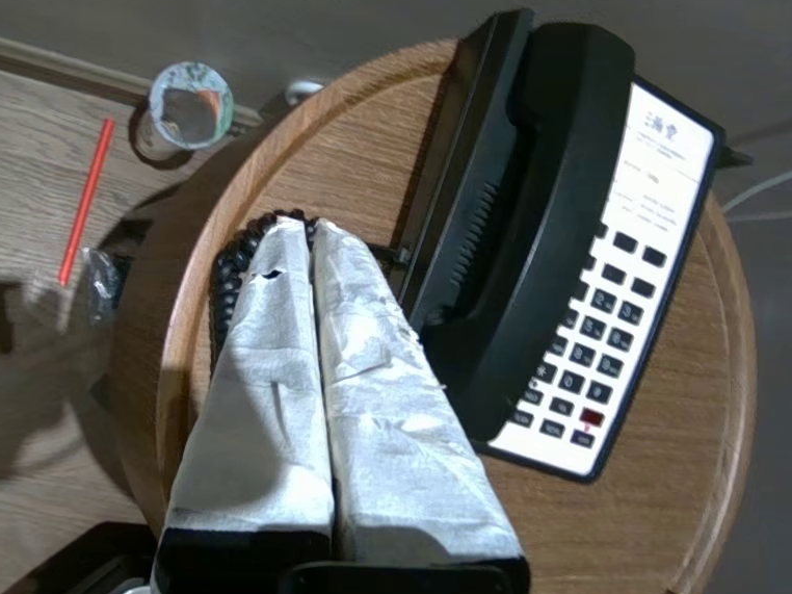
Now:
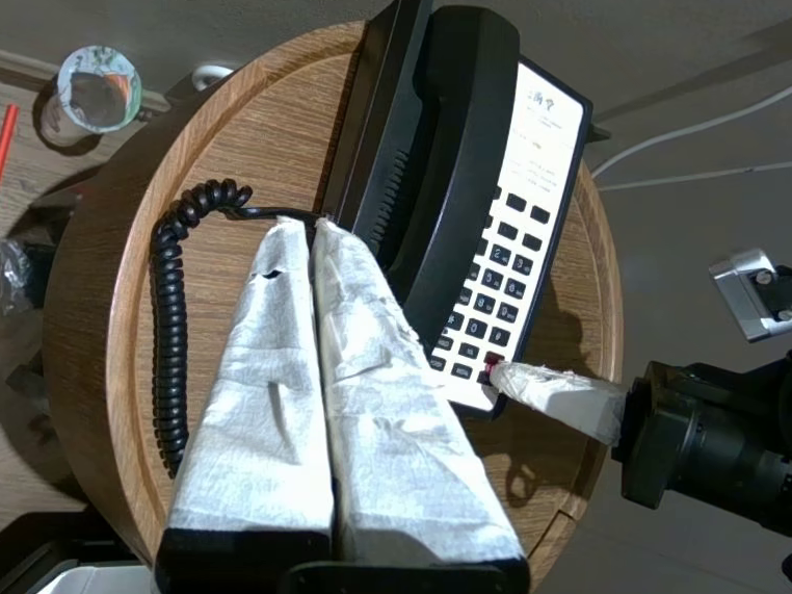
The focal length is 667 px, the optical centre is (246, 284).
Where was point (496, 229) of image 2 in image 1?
[599, 272]
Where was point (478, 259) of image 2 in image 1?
[576, 304]
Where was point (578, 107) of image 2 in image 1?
[706, 135]
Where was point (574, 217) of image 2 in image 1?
[698, 258]
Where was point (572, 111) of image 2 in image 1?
[698, 140]
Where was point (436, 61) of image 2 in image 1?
[533, 84]
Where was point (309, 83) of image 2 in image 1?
[392, 107]
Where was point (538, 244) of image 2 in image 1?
[651, 290]
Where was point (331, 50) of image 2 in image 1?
[417, 71]
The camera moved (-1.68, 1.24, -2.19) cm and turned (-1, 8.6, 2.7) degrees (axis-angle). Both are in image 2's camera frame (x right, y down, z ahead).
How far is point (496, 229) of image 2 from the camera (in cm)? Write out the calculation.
In image 1: (599, 272)
Lens distortion: small
Without the rotation = (599, 272) rotated by (1, -8.6, -2.7) degrees = (479, 248)
Parallax in y = 248 - 229 = 19 px
Pixels from centre = 248 - 284 = -36 px
Depth = (focal length * move down - pixels from centre * move ahead) / parallax = (667 * 1.24 - (-36) * (-2.19)) / 19 = (827.08 - 78.84) / 19 = 748.24 / 19 = 39.4 cm
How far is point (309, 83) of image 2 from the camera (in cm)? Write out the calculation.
In image 1: (392, 107)
Lens distortion: small
Without the rotation = (392, 107) rotated by (1, -8.6, -2.7) degrees = (282, 94)
Parallax in x = 282 - 309 = -27 px
Pixels from centre = 282 - 246 = 36 px
Depth = (focal length * move right - pixels from centre * move ahead) / parallax = (667 * (-1.68) - 36 * (-2.19)) / (-27) = (-1120.56 - (-78.84)) / (-27) = -1041.72 / (-27) = 38.6 cm
